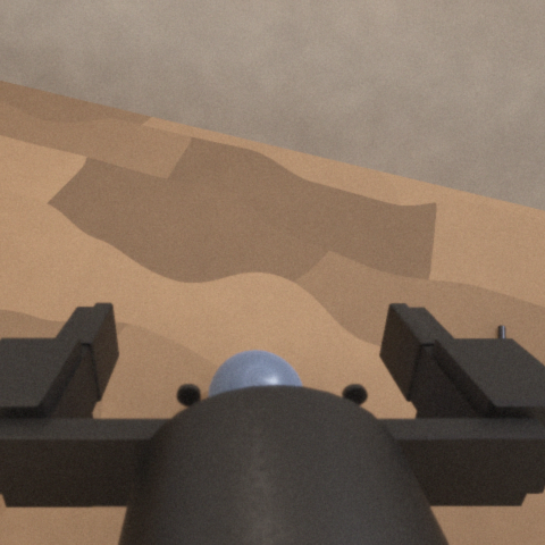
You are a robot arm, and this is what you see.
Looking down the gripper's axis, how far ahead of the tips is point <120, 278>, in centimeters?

8

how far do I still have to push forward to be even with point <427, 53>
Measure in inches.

13

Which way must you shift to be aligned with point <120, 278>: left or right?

left

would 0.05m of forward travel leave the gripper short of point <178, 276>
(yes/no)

Yes

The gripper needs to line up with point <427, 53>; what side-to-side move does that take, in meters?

0.20 right

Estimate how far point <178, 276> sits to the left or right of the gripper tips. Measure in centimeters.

4 left

